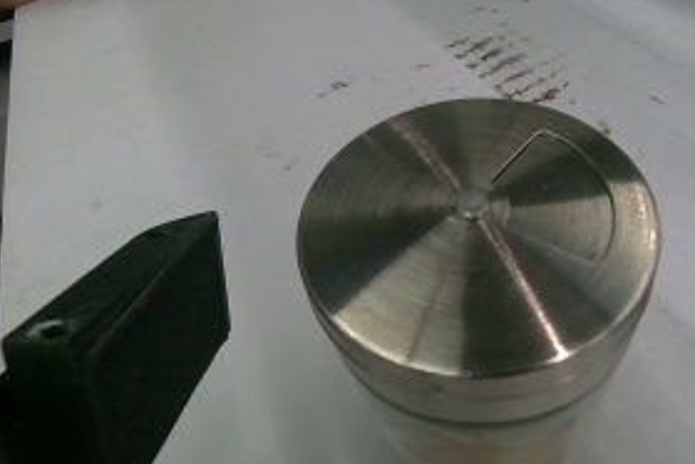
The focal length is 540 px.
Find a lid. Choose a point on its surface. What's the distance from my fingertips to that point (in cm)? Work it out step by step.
Where the fingertips would meet: pixel (461, 234), depth ≈ 11.2 cm
Lid: pixel (480, 217), depth ≈ 7.2 cm
Ahead = object depth − fingertip depth = 7.2 − 11.2 = -4.0 cm
Right of the fingertips ≈ -0.1 cm
Down from the fingertips ≈ -0.5 cm
Total distance = √(ahead² + right² + down²) = √((-4.0)² + (-0.1)² + (-0.5)²) = 4.0 cm
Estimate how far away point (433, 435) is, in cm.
7.5
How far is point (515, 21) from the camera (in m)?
0.30
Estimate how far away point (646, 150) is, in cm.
21.6
